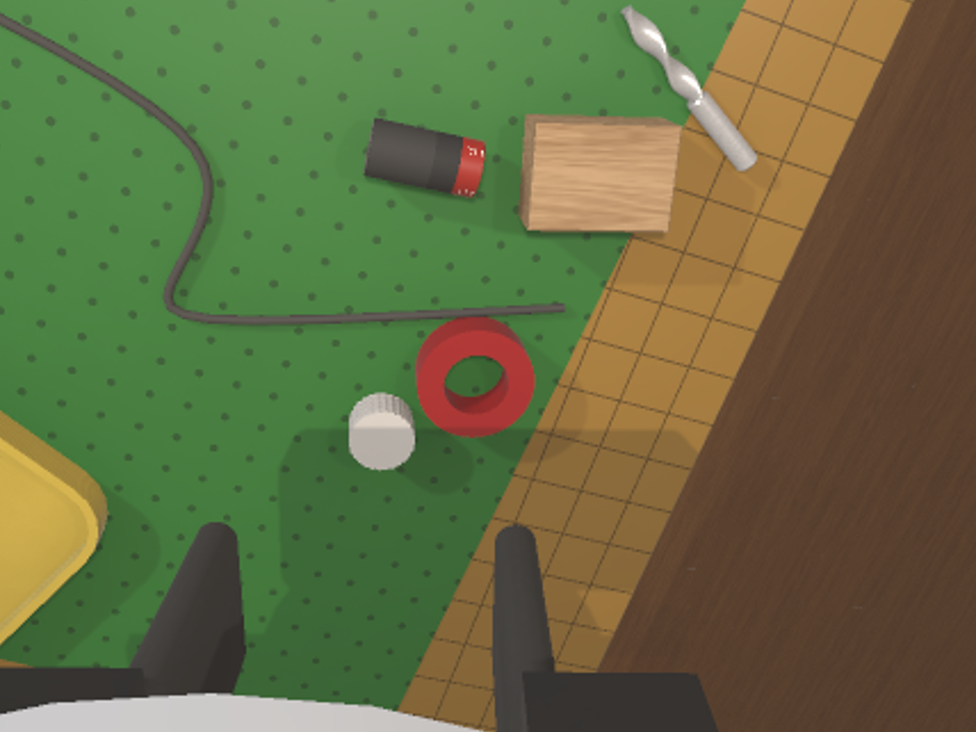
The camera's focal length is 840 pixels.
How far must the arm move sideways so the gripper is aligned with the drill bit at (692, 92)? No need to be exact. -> Right 12 cm.
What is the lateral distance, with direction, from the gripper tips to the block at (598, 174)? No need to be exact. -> Right 7 cm.
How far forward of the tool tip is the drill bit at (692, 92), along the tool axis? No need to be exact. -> 31 cm.
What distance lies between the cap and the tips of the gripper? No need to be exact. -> 31 cm.
